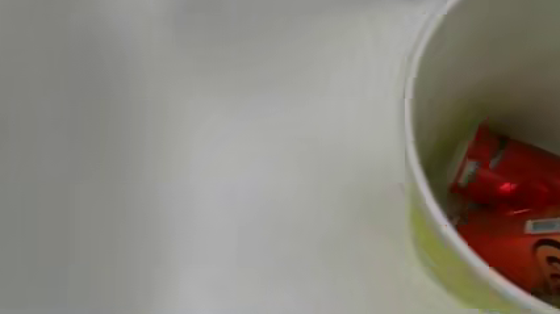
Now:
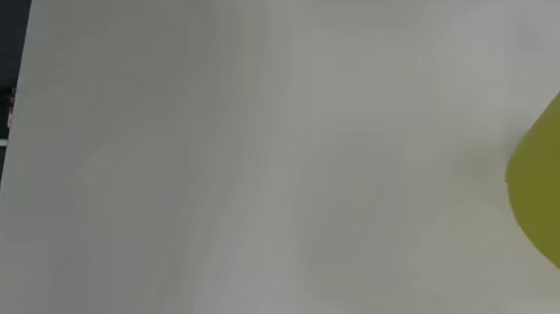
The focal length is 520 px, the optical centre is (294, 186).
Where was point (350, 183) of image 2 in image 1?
[261, 259]
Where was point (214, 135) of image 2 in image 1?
[136, 239]
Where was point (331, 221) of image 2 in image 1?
[248, 299]
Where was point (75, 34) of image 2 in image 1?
[8, 169]
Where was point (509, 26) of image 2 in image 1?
[403, 56]
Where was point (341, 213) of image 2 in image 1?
[256, 290]
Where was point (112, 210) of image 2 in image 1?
out of view
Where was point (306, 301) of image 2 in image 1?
out of view
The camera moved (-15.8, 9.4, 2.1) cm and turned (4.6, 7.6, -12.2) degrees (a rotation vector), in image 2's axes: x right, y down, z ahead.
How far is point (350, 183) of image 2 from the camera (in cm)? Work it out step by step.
Same point in image 1: (261, 259)
Lens distortion: small
Corrected for the turn = (261, 259) rotated by (-4.6, -7.6, 12.2) degrees = (170, 287)
Shift in x = 170 - 350 = -180 px
Pixels from centre = 170 - 294 = -124 px
Depth = (focal length * move right - pixels from centre * move ahead) / shift = (520 * (-15.8) - (-124) * 2.1) / (-180) = (-8216 - (-260.4)) / (-180) = -7955.6 / (-180) = 44.2 cm
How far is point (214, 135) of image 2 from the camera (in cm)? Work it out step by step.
Same point in image 1: (136, 239)
Lens distortion: small
Corrected for the turn = (136, 239) rotated by (-4.6, -7.6, 12.2) degrees = (43, 241)
Shift in x = 43 - 214 = -171 px
Pixels from centre = 43 - 294 = -251 px
Depth = (focal length * move right - pixels from centre * move ahead) / shift = (520 * (-15.8) - (-251) * 2.1) / (-171) = (-8216 - (-527.1)) / (-171) = -7688.9 / (-171) = 45.0 cm
